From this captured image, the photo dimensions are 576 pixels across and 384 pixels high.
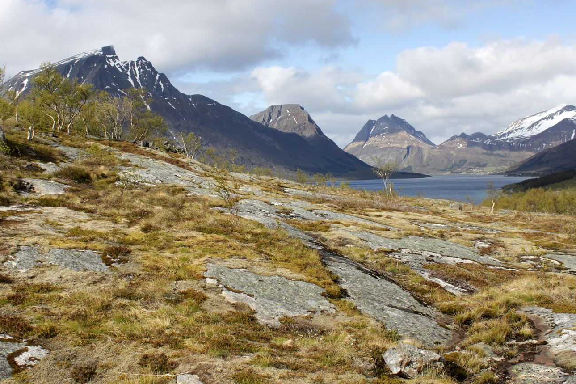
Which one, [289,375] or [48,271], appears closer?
[289,375]

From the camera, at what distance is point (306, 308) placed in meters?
14.0

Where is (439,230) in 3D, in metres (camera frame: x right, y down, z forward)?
(18.61, 4.73, 42.15)

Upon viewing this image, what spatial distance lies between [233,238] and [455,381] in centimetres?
1501

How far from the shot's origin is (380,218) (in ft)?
152

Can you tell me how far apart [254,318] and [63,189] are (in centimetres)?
2548

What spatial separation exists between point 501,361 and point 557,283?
44.4 feet

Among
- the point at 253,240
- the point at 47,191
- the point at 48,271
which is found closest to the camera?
the point at 48,271

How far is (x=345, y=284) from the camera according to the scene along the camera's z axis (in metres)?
17.4

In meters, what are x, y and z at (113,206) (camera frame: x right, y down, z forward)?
(-14.65, 1.21, 25.72)

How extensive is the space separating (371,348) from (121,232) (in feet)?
52.3

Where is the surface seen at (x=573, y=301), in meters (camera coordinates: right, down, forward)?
(14.99, 5.78, 18.74)

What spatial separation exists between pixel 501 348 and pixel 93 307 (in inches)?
592

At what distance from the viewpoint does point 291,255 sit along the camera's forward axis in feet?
66.9

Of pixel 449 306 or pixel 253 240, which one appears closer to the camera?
pixel 449 306

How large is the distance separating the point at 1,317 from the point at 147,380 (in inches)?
218

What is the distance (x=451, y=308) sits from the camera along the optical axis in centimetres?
1755

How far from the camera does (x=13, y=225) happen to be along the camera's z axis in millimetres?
17073

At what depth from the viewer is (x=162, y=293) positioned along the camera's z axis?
12560 mm

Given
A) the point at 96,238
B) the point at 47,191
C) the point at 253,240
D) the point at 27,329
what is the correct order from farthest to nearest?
the point at 47,191 > the point at 253,240 > the point at 96,238 > the point at 27,329

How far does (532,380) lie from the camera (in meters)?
10.8

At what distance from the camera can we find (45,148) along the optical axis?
43.4 m
